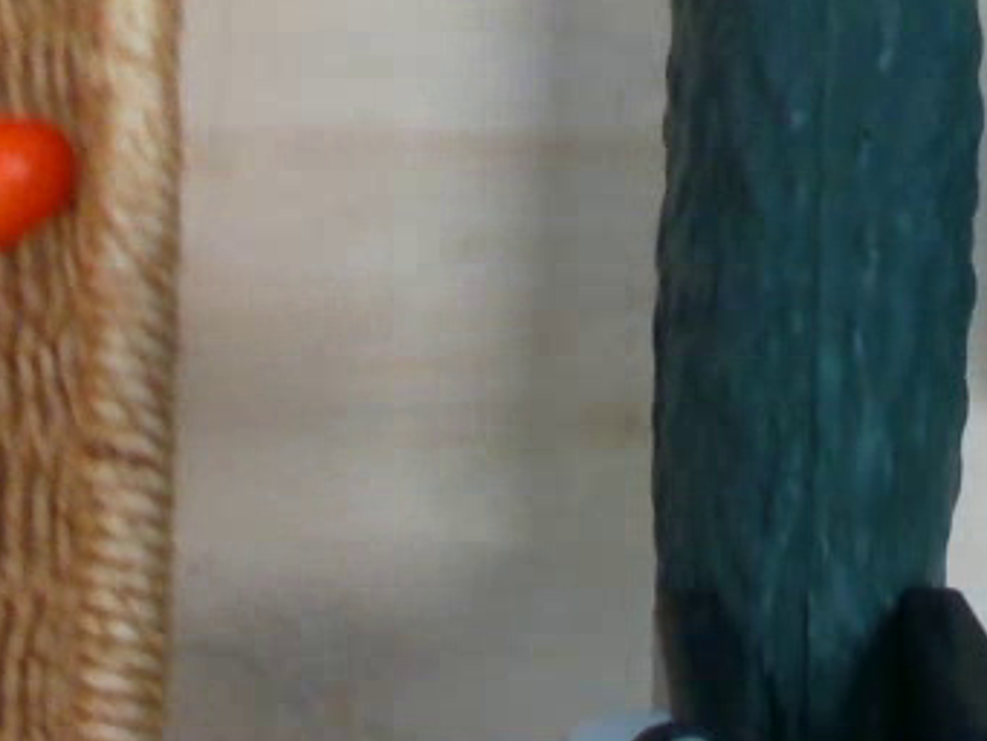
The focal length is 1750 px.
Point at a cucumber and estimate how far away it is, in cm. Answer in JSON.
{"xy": [826, 102], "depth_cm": 18.9}
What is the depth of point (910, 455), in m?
0.189
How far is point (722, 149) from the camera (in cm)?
19.2
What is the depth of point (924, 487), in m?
0.191
